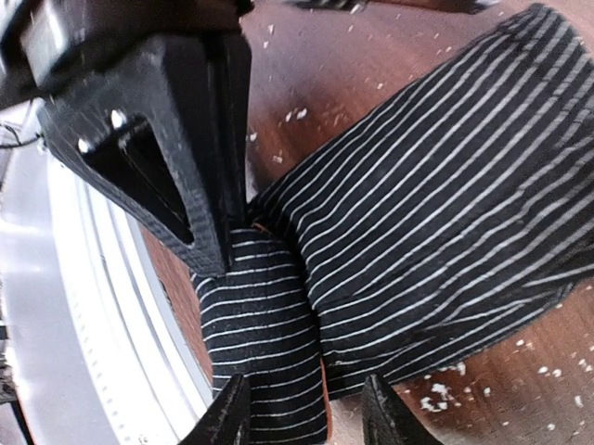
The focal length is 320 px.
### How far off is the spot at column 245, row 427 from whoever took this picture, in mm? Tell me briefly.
Looks like 82 mm.

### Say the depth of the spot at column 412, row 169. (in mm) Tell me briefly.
103 mm, roughly.

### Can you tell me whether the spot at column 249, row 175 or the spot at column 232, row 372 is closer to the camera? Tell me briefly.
The spot at column 232, row 372 is closer.

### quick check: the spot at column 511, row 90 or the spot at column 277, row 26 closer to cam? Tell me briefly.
Looks like the spot at column 511, row 90.

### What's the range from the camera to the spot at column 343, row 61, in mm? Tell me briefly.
133 mm.

